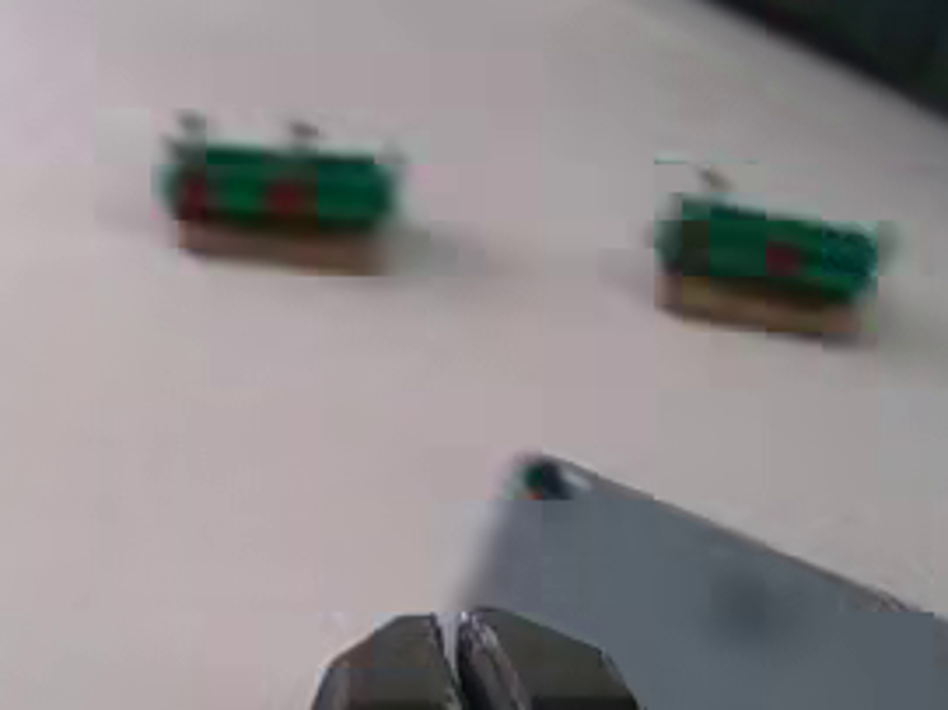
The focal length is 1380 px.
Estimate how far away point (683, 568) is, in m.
0.18
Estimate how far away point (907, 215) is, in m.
0.33
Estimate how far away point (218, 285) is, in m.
0.28
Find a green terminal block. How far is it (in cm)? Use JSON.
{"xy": [292, 204], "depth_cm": 28.1}
